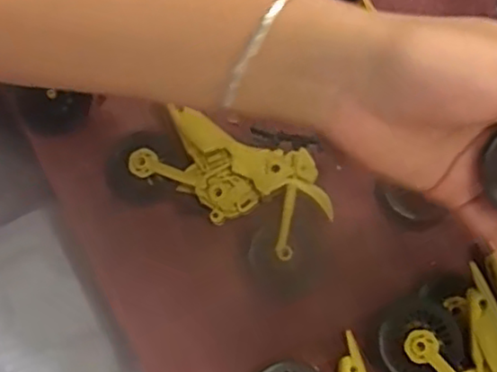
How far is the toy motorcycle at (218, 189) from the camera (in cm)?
32.5
